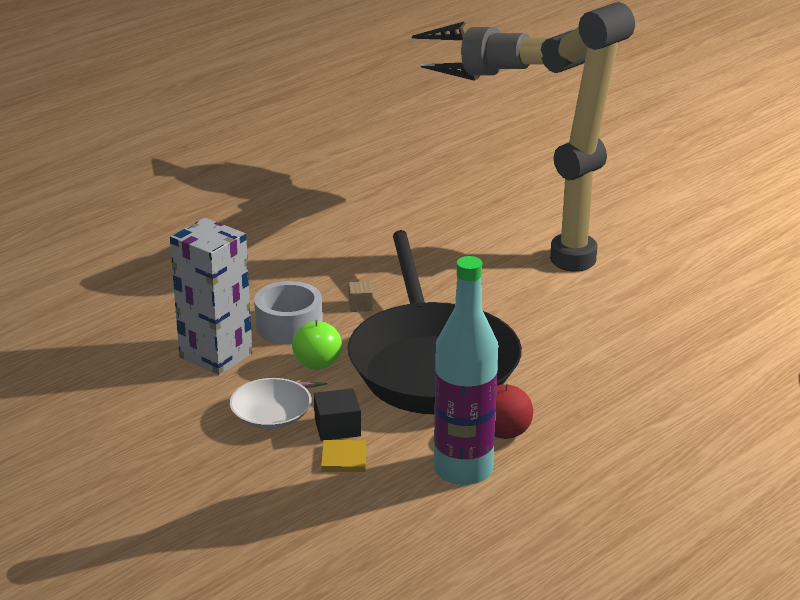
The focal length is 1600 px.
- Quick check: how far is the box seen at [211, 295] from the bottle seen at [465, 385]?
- 0.41 m
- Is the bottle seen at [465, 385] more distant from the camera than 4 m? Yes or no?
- no
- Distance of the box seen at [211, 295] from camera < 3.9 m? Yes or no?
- yes
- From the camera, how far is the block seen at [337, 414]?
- 2.07 m
